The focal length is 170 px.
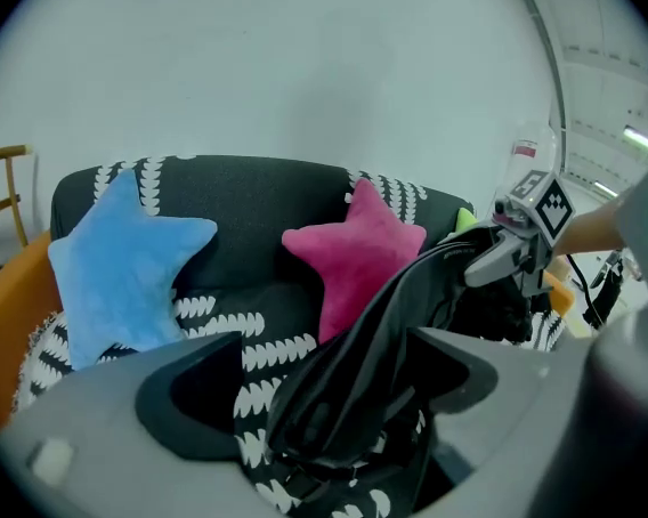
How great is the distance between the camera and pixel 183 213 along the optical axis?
269 mm

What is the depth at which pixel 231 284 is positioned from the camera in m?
0.350

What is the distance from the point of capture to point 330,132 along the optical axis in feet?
1.163

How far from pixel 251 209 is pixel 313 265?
0.557ft

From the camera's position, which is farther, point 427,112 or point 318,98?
point 427,112

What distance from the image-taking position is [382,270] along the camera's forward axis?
0.286 m

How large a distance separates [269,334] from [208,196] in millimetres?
285

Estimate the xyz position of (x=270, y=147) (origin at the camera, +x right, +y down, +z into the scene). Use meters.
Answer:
(-0.120, -0.248, 0.332)

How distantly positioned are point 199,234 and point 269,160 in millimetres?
213

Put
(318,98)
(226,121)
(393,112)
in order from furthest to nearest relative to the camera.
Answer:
(393,112) → (318,98) → (226,121)

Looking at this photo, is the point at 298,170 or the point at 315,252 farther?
the point at 298,170

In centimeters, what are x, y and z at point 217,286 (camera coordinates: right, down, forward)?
(-23.0, 6.3, 33.9)

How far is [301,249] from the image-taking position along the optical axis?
29.0 centimetres

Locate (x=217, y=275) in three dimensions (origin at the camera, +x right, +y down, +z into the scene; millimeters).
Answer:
(-225, 37, 332)

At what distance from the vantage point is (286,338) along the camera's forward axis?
293mm

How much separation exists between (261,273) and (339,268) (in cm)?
18.1

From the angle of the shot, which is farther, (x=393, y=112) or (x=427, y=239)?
(x=427, y=239)

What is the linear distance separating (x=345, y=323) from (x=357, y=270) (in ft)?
0.306

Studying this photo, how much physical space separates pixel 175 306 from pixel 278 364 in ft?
0.733

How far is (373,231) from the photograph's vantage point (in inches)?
12.01

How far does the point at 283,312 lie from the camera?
13.08 inches

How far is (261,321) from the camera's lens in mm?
305

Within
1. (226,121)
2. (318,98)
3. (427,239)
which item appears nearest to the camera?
(226,121)
